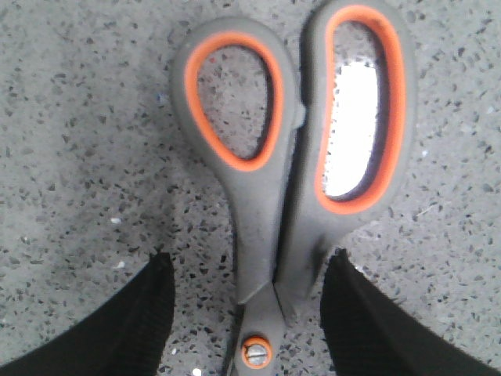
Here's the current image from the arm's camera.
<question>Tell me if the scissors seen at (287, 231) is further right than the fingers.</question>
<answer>Yes</answer>
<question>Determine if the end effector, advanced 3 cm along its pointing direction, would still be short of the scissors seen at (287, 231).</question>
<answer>No</answer>
